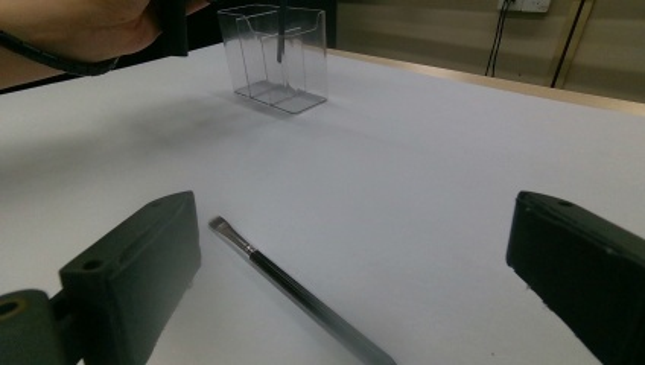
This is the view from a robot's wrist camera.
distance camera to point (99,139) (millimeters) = 358
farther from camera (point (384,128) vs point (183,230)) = point (384,128)
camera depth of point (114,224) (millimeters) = 243
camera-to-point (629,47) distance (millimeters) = 1116
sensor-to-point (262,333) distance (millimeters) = 166
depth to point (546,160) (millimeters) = 275
